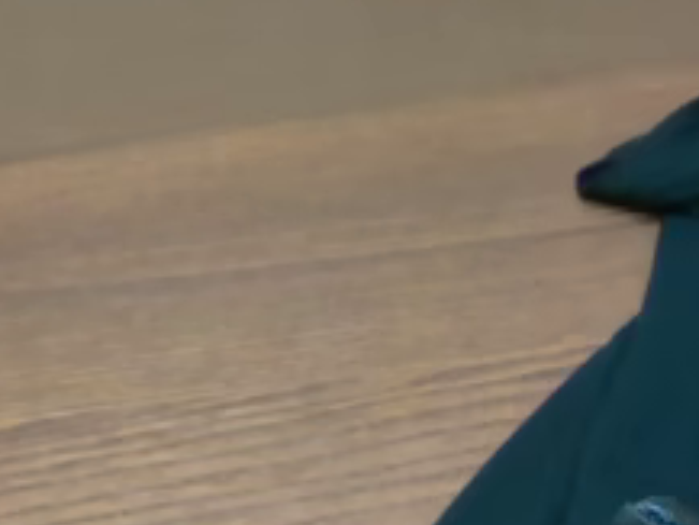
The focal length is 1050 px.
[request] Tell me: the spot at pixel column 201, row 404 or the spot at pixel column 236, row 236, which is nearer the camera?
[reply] the spot at pixel column 201, row 404
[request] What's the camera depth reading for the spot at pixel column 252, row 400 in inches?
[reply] about 16.2 in
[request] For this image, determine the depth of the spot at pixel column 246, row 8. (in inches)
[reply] about 23.3 in
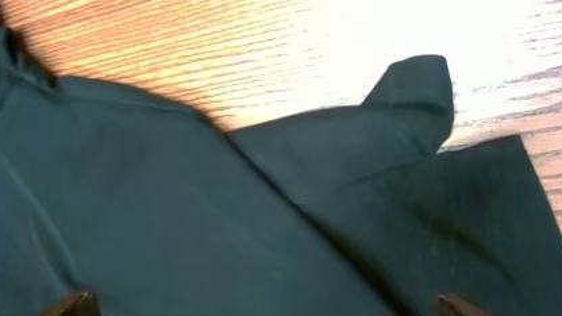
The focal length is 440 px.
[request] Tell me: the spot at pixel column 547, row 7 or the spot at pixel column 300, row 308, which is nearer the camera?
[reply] the spot at pixel column 547, row 7
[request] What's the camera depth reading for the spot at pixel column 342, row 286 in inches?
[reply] about 10.0 in
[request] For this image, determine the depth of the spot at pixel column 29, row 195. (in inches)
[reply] about 13.2 in
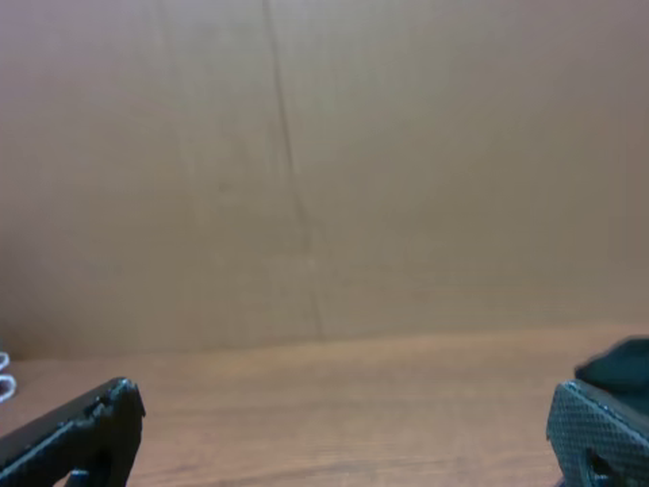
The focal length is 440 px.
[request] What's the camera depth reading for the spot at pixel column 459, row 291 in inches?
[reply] about 24.0 in
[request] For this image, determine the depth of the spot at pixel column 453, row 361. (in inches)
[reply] about 21.6 in
